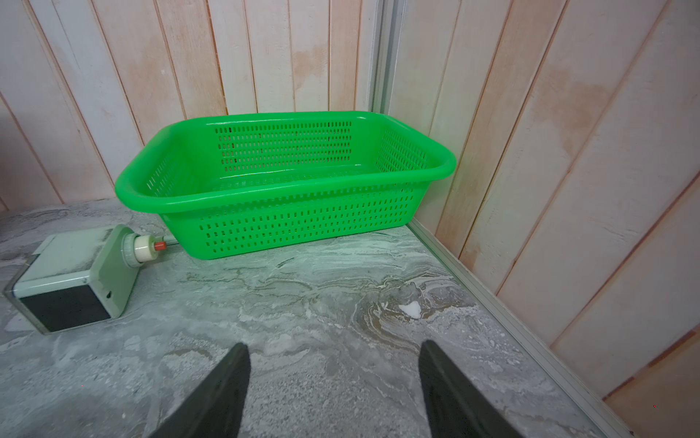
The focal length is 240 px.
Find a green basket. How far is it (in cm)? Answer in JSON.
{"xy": [322, 195], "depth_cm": 26.0}
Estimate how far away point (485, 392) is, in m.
0.19
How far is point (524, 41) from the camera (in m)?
0.25
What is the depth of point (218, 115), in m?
0.41
